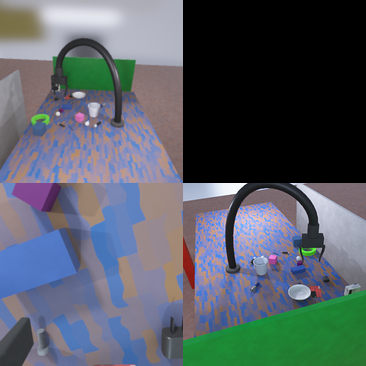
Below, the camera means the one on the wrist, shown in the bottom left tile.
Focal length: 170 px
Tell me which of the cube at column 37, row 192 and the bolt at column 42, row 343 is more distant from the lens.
bolt
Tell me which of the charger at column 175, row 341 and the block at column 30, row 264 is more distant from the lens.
charger
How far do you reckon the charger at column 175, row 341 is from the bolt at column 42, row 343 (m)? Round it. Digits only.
0.14
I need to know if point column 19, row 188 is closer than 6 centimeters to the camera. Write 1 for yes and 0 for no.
0
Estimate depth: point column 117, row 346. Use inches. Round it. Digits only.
8
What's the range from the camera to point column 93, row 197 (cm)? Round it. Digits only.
15
